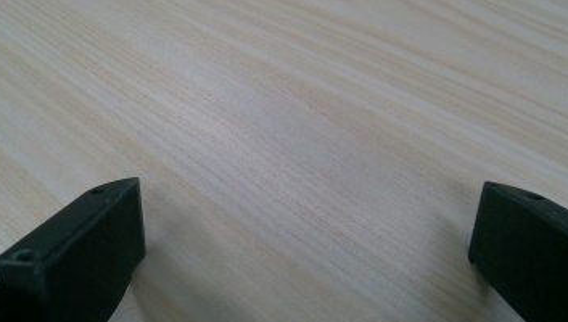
Q: So how far away from us is point (x=177, y=60) in this picture?
A: About 13.1 centimeters.
Q: From this vantage point, how far off is point (x=536, y=287)?
A: About 6.8 centimeters.
Q: Let me know the depth of point (x=197, y=73).
A: About 12.9 centimeters.
Q: I want to know how far point (x=271, y=108) is from the camera.
A: About 12.2 centimeters.
Q: how far away is point (x=488, y=94) from the camera in this shot
A: About 12.8 centimeters.
Q: What's the camera depth reading for point (x=441, y=47)?
A: About 13.8 centimeters.
Q: Work out how far point (x=111, y=301) is from the camera's viewpoint.
A: About 6.9 centimeters.
